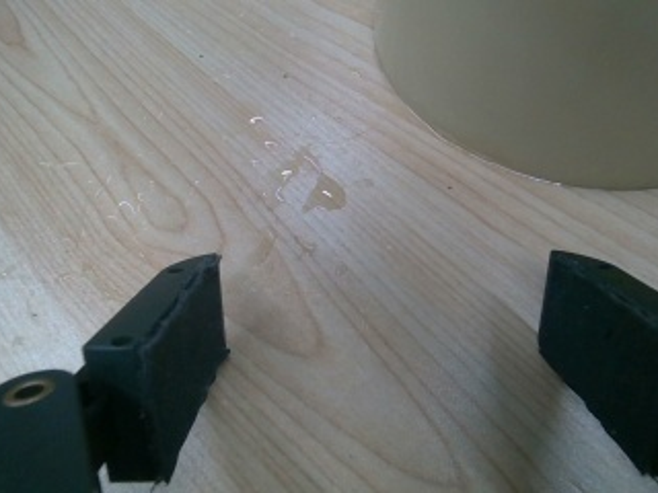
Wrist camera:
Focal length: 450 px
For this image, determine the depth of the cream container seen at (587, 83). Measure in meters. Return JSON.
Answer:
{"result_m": 0.099}
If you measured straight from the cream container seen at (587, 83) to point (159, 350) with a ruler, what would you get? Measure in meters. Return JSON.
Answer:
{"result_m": 0.103}
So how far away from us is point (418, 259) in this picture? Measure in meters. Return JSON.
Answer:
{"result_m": 0.113}
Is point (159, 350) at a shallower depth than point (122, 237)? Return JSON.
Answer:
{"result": true}
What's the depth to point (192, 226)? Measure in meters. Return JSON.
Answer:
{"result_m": 0.120}
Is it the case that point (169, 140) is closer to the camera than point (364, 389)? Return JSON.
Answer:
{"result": false}
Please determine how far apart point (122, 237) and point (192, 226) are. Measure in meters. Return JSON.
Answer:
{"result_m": 0.018}
